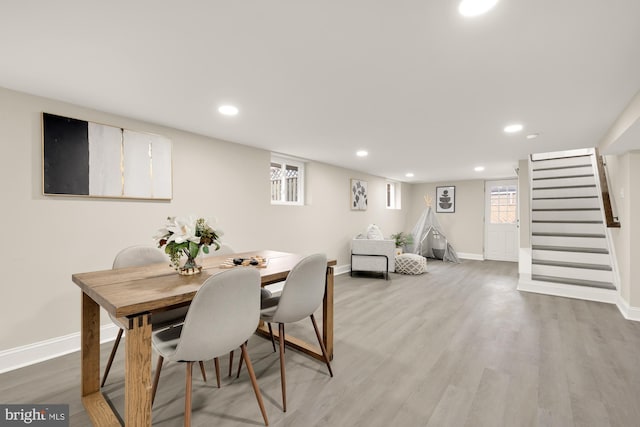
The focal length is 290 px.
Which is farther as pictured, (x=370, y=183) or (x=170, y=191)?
(x=370, y=183)

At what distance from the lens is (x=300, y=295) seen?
190 centimetres

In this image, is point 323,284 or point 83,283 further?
point 323,284

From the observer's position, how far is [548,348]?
8.41ft

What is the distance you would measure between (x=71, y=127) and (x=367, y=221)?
5.26 m

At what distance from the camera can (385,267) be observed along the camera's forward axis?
5234mm

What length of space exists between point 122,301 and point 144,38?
1358mm

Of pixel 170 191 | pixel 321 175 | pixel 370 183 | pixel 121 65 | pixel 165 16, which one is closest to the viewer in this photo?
pixel 165 16

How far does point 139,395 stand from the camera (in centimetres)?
130

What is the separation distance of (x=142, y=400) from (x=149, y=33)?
179 cm

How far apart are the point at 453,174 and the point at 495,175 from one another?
106cm

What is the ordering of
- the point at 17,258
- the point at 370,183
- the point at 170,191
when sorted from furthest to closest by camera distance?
the point at 370,183 > the point at 170,191 > the point at 17,258

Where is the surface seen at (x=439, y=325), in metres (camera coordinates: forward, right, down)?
(3.08, 1.25, 1.17)

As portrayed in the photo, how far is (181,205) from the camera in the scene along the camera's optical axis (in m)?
3.24

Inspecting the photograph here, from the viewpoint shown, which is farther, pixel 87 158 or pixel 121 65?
pixel 87 158

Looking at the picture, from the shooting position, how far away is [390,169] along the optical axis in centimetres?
601

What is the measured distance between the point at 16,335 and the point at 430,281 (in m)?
5.10

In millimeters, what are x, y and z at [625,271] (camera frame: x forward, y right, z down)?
(3396, 3526, 669)

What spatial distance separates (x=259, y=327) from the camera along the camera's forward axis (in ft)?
9.49

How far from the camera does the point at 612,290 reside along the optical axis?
12.6 feet

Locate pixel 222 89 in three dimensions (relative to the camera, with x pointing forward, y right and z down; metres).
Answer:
(2.23, -0.74, -0.94)

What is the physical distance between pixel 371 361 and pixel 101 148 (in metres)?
2.96

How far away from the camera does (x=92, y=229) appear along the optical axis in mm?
2639
